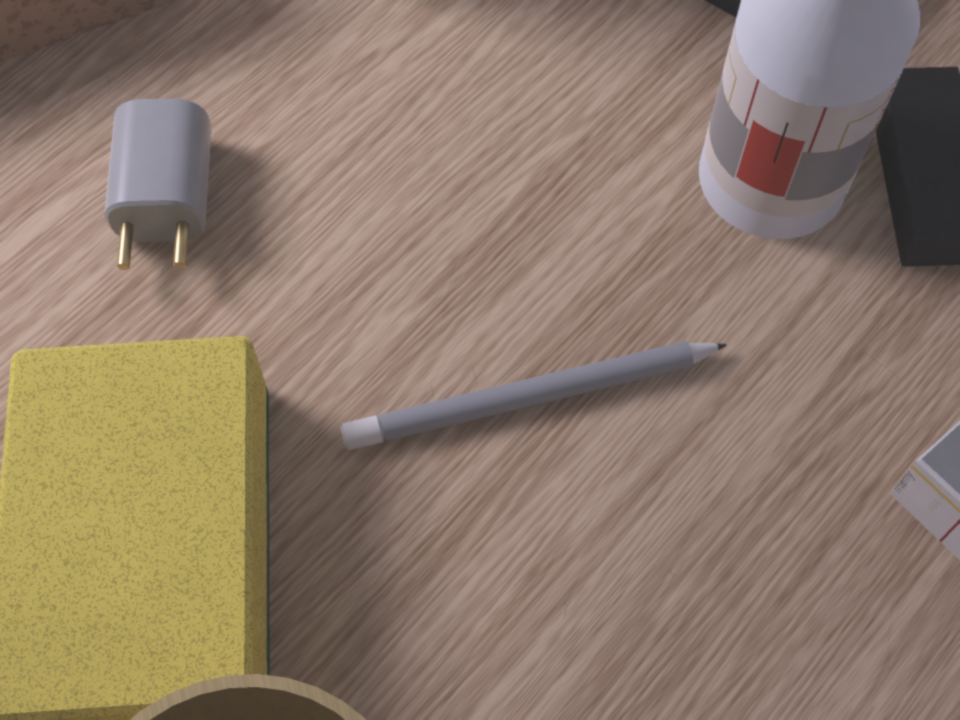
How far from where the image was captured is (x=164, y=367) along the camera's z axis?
16.53 inches

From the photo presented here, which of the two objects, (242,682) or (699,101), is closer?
(242,682)

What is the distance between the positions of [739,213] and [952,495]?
4.93 inches

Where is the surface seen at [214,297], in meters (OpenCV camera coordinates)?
(-0.092, -0.022, 0.475)

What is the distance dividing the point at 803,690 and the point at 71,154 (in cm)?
31.5

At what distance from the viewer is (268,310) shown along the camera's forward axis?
0.473 meters

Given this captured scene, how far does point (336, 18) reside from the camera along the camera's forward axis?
20.82 inches

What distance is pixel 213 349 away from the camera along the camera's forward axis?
423 mm

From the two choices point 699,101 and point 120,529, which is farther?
point 699,101

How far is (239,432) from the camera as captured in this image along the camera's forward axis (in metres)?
0.411

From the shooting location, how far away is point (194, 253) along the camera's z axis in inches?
19.01

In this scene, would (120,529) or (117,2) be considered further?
(117,2)

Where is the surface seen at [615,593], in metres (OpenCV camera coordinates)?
(0.042, 0.073, 0.430)

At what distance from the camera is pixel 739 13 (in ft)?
1.386

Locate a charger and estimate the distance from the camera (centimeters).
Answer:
(158, 175), 46.6 centimeters

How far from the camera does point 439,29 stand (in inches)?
20.74

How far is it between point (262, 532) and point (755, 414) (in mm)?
166
